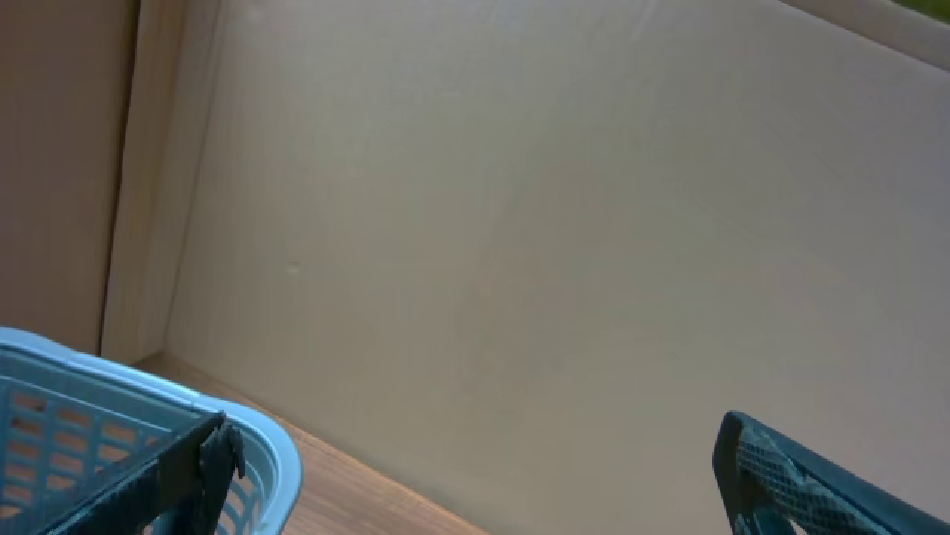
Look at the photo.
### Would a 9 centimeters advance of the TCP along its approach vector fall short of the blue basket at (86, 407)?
Yep.

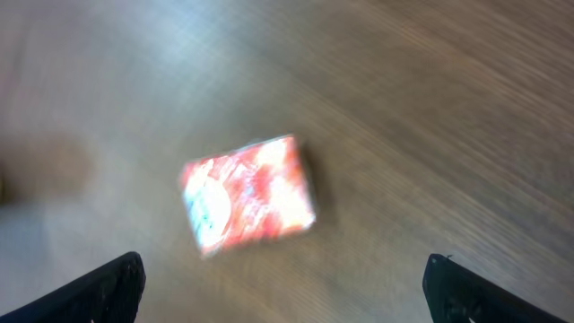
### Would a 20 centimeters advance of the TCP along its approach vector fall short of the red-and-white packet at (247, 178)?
Nope.

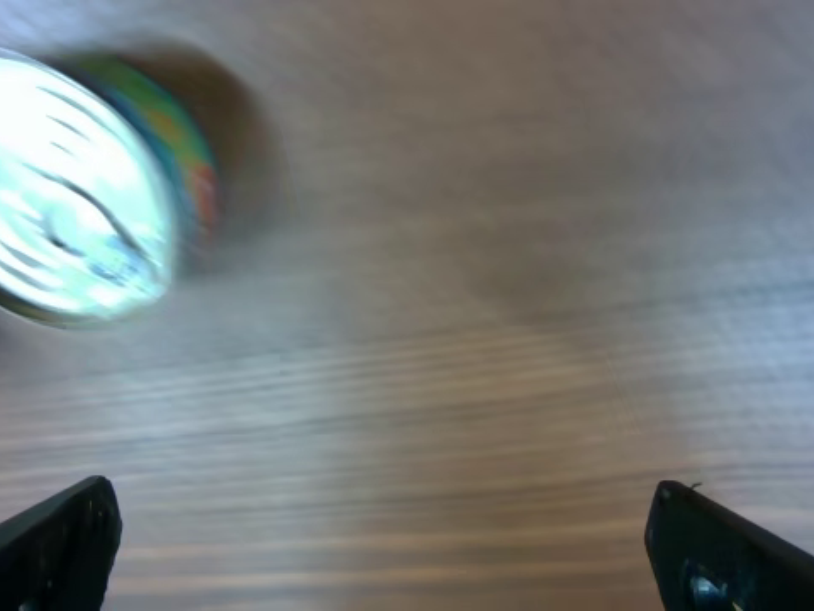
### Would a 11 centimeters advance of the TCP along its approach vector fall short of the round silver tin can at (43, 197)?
Nope.

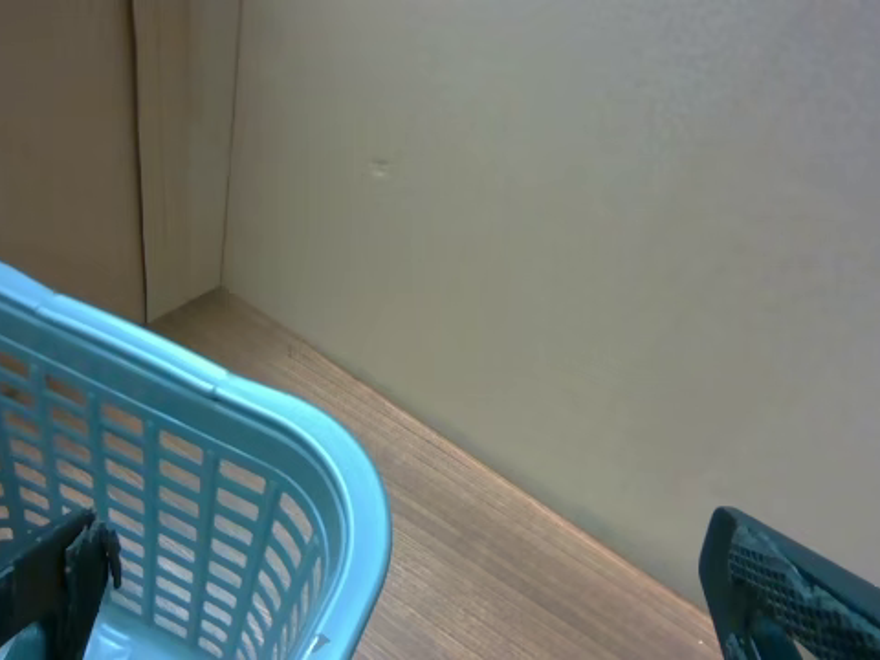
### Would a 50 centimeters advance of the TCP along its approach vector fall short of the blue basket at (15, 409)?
Nope.

